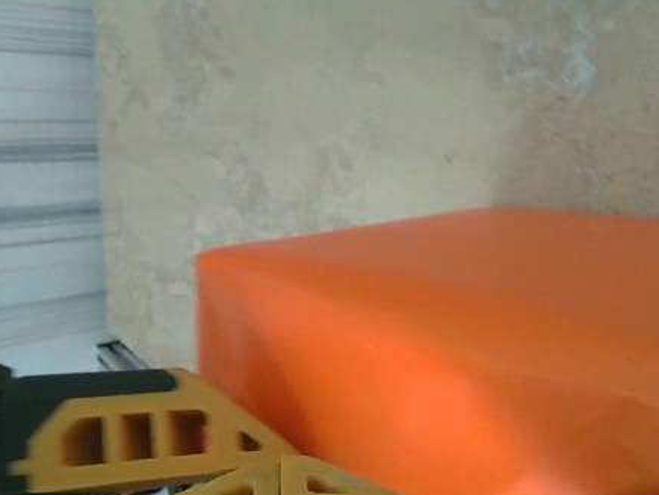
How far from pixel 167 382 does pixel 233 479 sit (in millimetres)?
64

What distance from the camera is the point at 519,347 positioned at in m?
0.103

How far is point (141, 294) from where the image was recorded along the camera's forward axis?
61.0 centimetres

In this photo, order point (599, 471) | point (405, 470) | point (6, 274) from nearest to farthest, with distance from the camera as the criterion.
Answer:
1. point (599, 471)
2. point (405, 470)
3. point (6, 274)

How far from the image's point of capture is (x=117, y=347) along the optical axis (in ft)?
2.386

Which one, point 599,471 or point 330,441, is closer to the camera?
point 599,471

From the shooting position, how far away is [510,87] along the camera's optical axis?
264 mm

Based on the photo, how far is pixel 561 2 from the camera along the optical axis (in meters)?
0.244

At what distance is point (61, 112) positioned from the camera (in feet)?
2.127

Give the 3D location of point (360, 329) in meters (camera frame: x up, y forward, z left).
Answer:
(-0.017, 0.124, -0.006)

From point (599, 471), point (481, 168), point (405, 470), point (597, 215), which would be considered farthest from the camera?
point (481, 168)

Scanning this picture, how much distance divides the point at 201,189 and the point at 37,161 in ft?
0.919

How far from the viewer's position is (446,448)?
4.34 inches

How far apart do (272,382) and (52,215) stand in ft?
1.978

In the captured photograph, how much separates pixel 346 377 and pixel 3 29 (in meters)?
0.630

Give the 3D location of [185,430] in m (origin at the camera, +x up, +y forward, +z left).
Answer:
(-0.044, 0.139, 0.035)

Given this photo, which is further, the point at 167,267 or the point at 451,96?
the point at 167,267

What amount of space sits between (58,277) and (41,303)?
37mm

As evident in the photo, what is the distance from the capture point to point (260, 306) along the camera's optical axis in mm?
153

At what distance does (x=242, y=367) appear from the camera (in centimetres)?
16.3

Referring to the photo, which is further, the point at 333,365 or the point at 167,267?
the point at 167,267

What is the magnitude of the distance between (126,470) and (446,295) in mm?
80

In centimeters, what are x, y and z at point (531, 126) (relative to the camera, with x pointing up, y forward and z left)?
(5.0, 25.9, -8.4)
